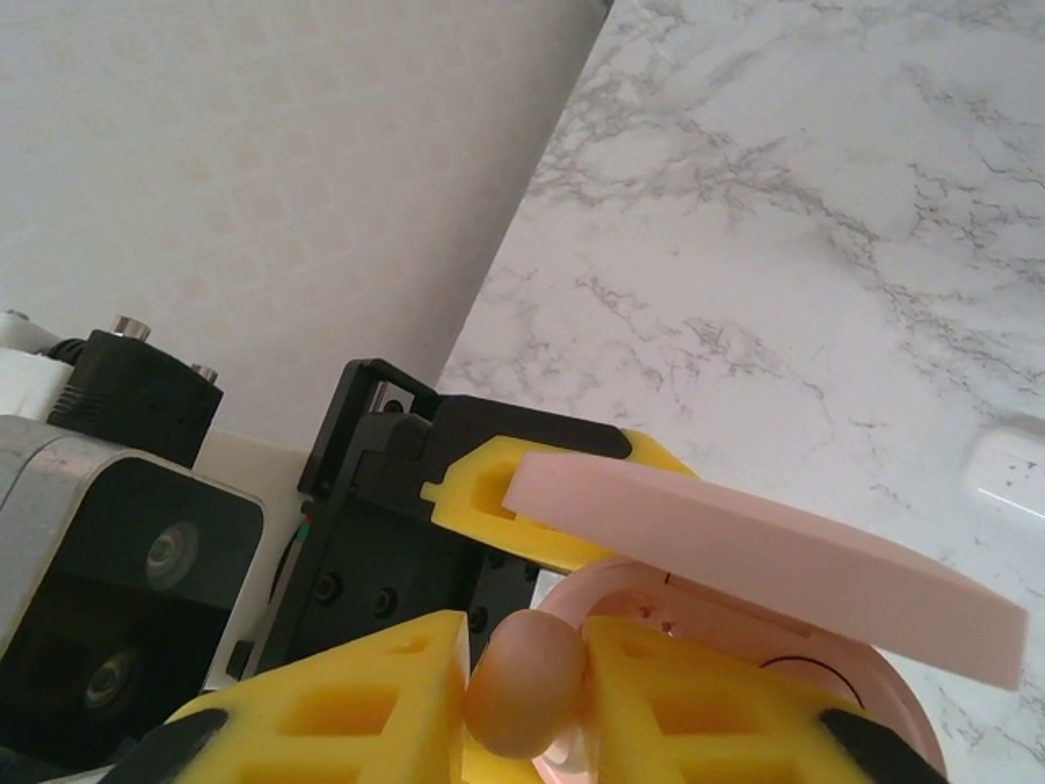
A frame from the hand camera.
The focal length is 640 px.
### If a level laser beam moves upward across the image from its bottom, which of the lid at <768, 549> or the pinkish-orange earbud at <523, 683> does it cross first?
the pinkish-orange earbud

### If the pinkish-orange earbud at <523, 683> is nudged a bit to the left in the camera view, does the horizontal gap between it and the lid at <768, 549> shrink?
no

